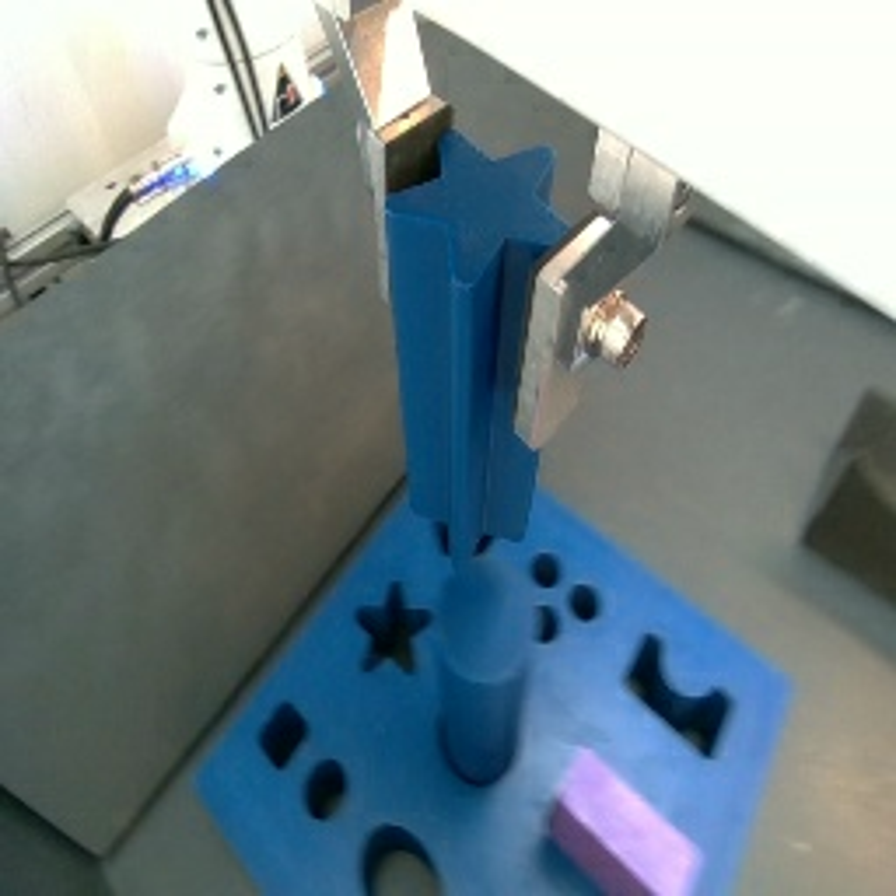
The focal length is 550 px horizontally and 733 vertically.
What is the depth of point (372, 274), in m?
0.41
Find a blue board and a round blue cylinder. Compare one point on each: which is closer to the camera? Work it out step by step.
Blue board: at (334, 761), depth ≈ 28.6 cm
Round blue cylinder: at (488, 603), depth ≈ 21.4 cm
Depths: 21.4 < 28.6
Answer: round blue cylinder
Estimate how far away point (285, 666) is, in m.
0.31
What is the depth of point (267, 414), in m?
0.37
